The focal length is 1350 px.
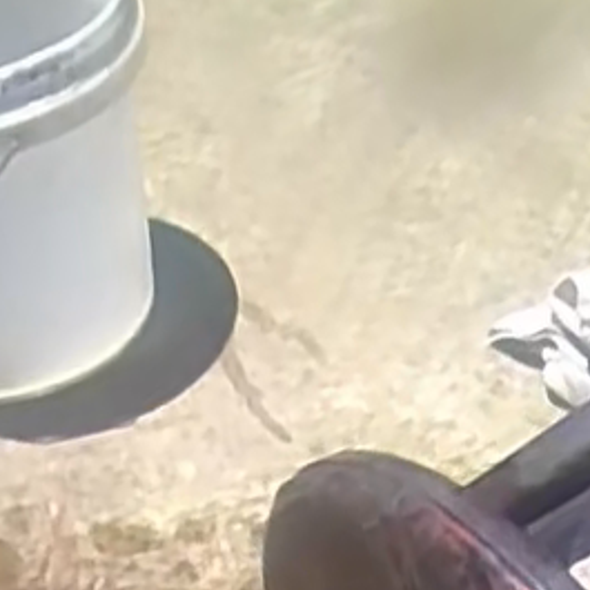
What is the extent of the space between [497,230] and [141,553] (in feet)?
1.352

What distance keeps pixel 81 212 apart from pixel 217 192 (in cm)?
30.4

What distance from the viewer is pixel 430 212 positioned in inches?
44.61

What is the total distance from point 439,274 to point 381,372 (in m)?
0.133

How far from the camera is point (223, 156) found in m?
1.240

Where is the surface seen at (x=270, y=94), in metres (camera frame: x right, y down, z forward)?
(-0.024, -0.194, 1.316)

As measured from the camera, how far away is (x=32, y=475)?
0.937m

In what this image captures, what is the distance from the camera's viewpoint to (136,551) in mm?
876

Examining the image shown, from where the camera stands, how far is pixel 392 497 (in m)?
0.494

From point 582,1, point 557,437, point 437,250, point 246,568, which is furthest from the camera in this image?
point 582,1

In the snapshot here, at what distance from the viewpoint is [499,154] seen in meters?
1.164

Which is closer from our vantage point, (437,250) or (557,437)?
(557,437)

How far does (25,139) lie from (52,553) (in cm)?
26.7

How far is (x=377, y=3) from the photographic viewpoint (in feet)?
4.729

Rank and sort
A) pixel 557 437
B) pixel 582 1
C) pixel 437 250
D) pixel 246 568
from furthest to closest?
pixel 582 1 > pixel 437 250 > pixel 246 568 > pixel 557 437

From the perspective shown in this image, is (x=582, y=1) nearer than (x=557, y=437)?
No

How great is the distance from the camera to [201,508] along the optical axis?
0.893 m

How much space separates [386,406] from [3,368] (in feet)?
0.917

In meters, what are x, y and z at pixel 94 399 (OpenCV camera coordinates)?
(-0.162, 0.085, 1.086)

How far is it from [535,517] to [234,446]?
0.479 metres

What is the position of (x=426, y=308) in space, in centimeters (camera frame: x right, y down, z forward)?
(10.2, 1.1, 104.5)

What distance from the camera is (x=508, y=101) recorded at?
1.229 metres

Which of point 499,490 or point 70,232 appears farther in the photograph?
point 70,232
